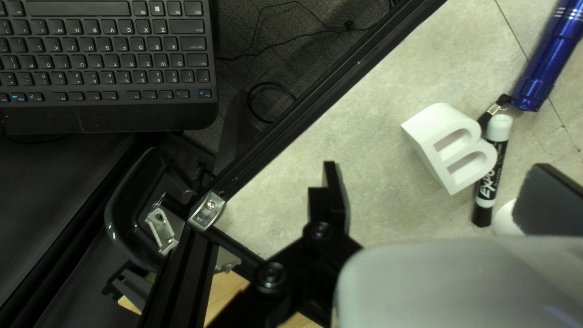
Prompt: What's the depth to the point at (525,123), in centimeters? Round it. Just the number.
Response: 30

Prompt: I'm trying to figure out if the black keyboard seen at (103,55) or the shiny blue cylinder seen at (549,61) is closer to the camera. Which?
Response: shiny blue cylinder

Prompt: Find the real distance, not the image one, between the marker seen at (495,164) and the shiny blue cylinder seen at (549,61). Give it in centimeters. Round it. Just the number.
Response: 9

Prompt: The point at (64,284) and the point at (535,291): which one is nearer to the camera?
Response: point at (535,291)

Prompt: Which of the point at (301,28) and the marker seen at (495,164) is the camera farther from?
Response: point at (301,28)

